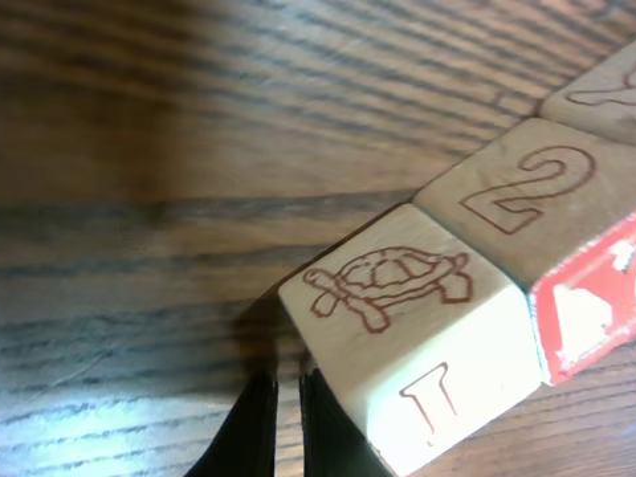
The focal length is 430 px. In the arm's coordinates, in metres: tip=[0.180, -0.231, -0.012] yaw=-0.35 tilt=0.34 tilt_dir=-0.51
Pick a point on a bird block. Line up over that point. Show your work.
Bird block: at (634, 101)
Spot straight below the gripper: (276, 384)
Error right in the picture ≈ 0.062 m
Error up in the picture ≈ 0.062 m
Picture right, in the arm's axes = (cos(yaw), sin(yaw)) = (cos(-0.35), sin(-0.35)) = (0.939, -0.343)
Picture up, in the arm's axes = (-sin(yaw), cos(yaw)) = (0.343, 0.939)
Move = error right × picture right + error up × picture up = 0.062 × (0.939, -0.343) + 0.062 × (0.343, 0.939) = (0.079, 0.037) m
Goal = tip + move = (0.180, -0.231) + (0.079, 0.037) = (0.259, -0.194) m
Distance to move = √(0.079² + 0.037²) = 0.087 m
Lined up to begin with (within 0.02 m)? 0.087 ≥ 0.02, so no
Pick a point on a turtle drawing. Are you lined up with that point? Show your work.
Turtle drawing: at (392, 276)
Spot straight below the gripper: (276, 384)
Error right in the picture ≈ 0.018 m
Error up in the picture ≈ 0.033 m
Picture right, in the arm's axes = (cos(yaw), sin(yaw)) = (cos(-0.35), sin(-0.35)) = (0.939, -0.343)
Picture up, in the arm's axes = (-sin(yaw), cos(yaw)) = (0.343, 0.939)
Move = error right × picture right + error up × picture up = 0.018 × (0.939, -0.343) + 0.033 × (0.343, 0.939) = (0.028, 0.025) m
Goal = tip + move = (0.180, -0.231) + (0.028, 0.025) = (0.208, -0.206) m
Distance to move = √(0.028² + 0.025²) = 0.038 m
Lined up (within 0.02 m)? 0.038 ≥ 0.02, so no
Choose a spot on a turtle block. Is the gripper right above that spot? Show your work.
Turtle block: at (410, 312)
Spot straight below the gripper: (276, 384)
Error right in the picture ≈ 0.016 m
Error up in the picture ≈ 0.032 m
Picture right, in the arm's axes = (cos(yaw), sin(yaw)) = (cos(-0.35), sin(-0.35)) = (0.939, -0.343)
Picture up, in the arm's axes = (-sin(yaw), cos(yaw)) = (0.343, 0.939)
Move = error right × picture right + error up × picture up = 0.016 × (0.939, -0.343) + 0.032 × (0.343, 0.939) = (0.026, 0.025) m
Goal = tip + move = (0.180, -0.231) + (0.026, 0.025) = (0.206, -0.206) m
Distance to move = √(0.026² + 0.025²) = 0.036 m
Lined up (within 0.02 m)? 0.036 ≥ 0.02, so no
